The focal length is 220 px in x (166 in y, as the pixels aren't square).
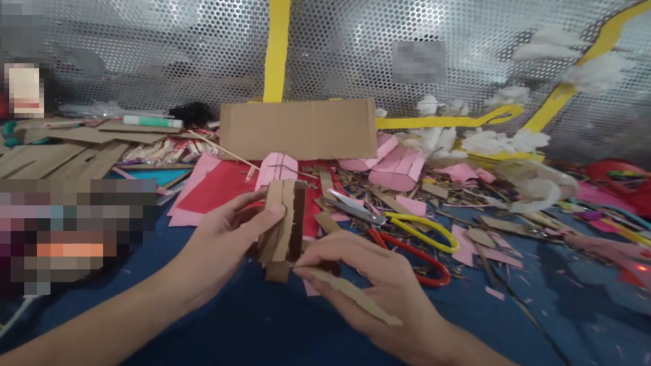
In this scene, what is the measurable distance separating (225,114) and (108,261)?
356mm

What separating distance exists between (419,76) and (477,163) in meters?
0.303

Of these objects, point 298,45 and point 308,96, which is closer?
point 298,45

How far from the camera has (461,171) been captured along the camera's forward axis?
0.519m

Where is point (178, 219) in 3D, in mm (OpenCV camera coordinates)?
(-205, 68, 298)

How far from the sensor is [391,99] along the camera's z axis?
1.740 feet

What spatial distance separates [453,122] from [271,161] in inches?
17.96

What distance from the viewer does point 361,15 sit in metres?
0.375

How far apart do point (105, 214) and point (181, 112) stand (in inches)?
14.19

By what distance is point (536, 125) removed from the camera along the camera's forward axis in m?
0.568

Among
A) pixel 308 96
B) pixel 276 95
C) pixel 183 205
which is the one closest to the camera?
pixel 183 205

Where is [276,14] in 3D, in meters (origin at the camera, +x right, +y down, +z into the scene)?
(-0.080, -0.377, 0.317)

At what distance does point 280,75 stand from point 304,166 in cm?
24.6

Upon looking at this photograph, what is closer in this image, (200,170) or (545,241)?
(200,170)

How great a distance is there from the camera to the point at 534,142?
1.890 ft

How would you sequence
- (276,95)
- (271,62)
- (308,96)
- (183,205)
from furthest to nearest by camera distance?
(308,96)
(276,95)
(271,62)
(183,205)

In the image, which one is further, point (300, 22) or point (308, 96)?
point (308, 96)

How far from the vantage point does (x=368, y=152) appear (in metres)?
0.441

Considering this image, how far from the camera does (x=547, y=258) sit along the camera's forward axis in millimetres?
427

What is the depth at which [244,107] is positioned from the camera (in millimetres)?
416

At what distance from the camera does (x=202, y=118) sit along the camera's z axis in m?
0.498

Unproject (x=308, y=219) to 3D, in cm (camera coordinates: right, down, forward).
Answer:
(-2.8, 7.2, 35.8)

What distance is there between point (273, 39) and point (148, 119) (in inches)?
13.68
